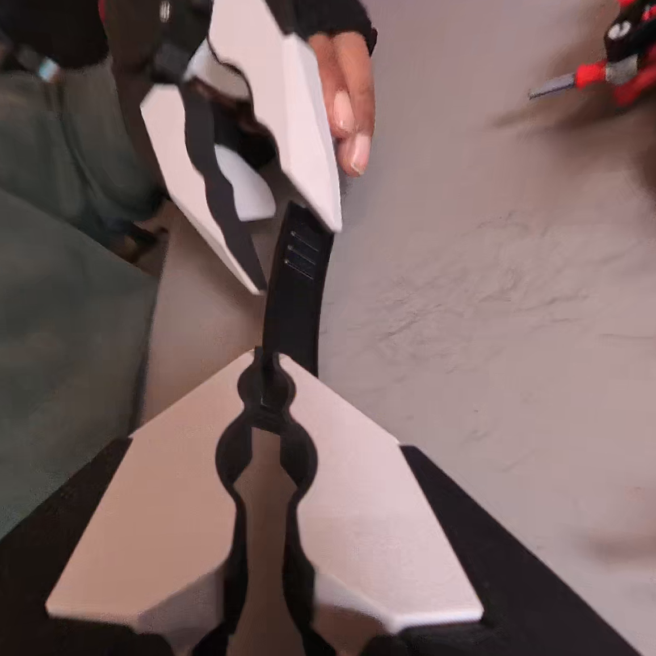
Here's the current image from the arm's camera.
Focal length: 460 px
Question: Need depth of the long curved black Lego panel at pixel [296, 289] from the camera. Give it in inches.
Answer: roughly 7.0 inches

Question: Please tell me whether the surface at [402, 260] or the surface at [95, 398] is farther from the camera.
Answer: the surface at [95, 398]

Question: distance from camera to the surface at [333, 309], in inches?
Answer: roughly 8.6 inches

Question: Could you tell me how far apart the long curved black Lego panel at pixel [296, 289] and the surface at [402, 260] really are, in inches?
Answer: roughly 2.1 inches

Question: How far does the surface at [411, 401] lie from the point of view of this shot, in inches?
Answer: roughly 6.7 inches

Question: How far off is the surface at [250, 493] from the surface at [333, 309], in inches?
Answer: roughly 3.6 inches

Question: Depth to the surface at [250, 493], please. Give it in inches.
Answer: roughly 7.5 inches

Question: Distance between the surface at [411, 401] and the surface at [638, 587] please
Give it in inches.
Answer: roughly 3.2 inches

